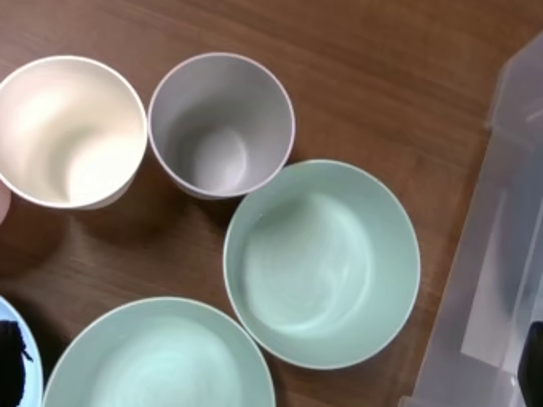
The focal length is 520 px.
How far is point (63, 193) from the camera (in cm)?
32.0
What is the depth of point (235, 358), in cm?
31.4
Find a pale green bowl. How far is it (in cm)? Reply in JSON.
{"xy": [158, 385], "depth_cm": 30.9}
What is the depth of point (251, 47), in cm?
37.4
